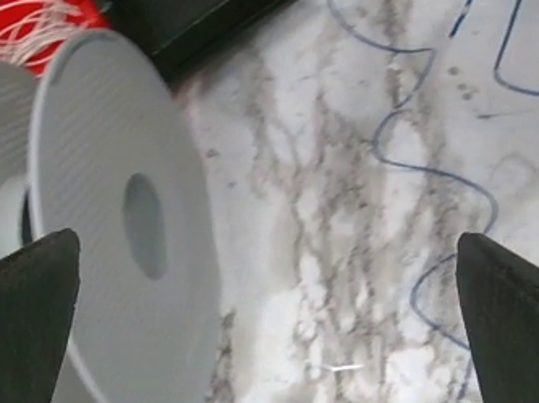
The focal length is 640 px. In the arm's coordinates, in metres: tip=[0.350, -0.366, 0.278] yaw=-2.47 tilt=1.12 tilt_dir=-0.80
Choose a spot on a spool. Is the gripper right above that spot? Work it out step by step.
Spool: pixel (7, 159)
Going straight down, the gripper lands at: (366, 292)
Offset right in the picture ~ -0.164 m
Offset up in the picture ~ 0.062 m
Picture right, in the arm's axes = (cos(yaw), sin(yaw)) = (cos(-2.47), sin(-2.47)) = (-0.783, -0.622)
Picture up, in the arm's axes = (-sin(yaw), cos(yaw)) = (0.622, -0.783)
Move = offset right * picture right + offset up * picture up = -0.164 * (-0.783, -0.622) + 0.062 * (0.622, -0.783) = (0.167, 0.053) m
Goal = tip + move = (0.350, -0.366) + (0.167, 0.053) = (0.517, -0.313) m
Length of the move = sqrt(0.167**2 + 0.053**2) = 0.175 m
Lined up (within 0.02 m)? 0.175 >= 0.02, so no
